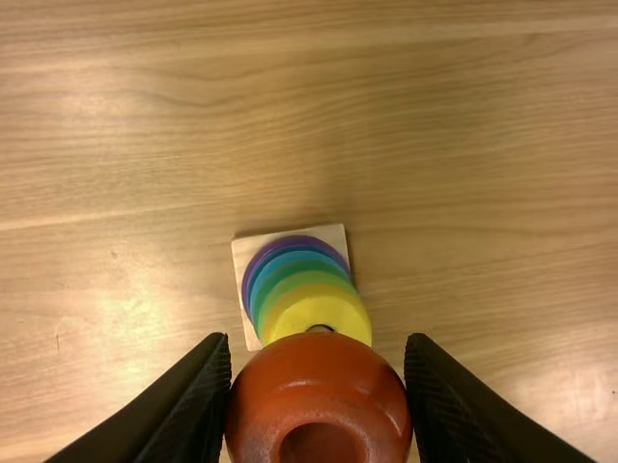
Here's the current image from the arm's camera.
Give me the depth of the point at (x=135, y=68). Reply in plain English.
Measured from the camera, the point at (x=135, y=68) is 273 mm away.

what is distance of the point at (x=219, y=113) to the camera
Reply in plain English.
From the viewpoint of this photo, the point at (x=219, y=113) is 283 mm away.

Checking: how far is the point at (x=187, y=321) from my camera right now? Reply in plain English.
The camera is separated from the point at (x=187, y=321) by 288 mm.

Which is the closer of the two, the point at (x=9, y=222) or the point at (x=584, y=391)? Reply in plain English.
Of the two, the point at (x=9, y=222) and the point at (x=584, y=391), the one nearest the camera is the point at (x=9, y=222).

If I'm looking through this camera, how far away is the point at (x=172, y=320)? Reply in plain English.
The point at (x=172, y=320) sits 287 mm from the camera.

What distance separates the point at (x=414, y=240) from the camera? Reply in plain English.
The camera sees the point at (x=414, y=240) at a depth of 311 mm.

